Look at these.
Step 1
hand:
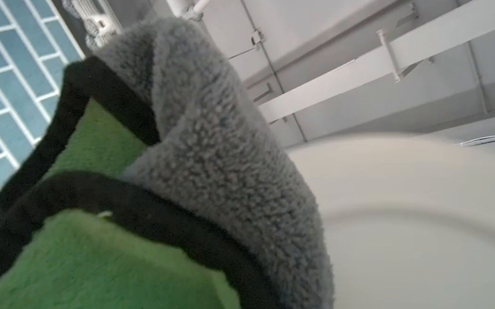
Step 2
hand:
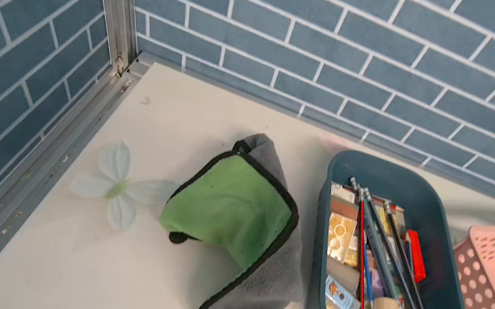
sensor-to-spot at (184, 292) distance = 33.3 centimeters
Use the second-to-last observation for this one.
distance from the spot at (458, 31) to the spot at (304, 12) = 105.4 centimeters
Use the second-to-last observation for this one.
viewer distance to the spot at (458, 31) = 143.8 centimeters
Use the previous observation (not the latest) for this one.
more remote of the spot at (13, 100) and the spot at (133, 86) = the spot at (13, 100)
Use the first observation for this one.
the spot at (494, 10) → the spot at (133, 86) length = 178.9 centimeters
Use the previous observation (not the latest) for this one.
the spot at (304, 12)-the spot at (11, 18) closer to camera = the spot at (11, 18)
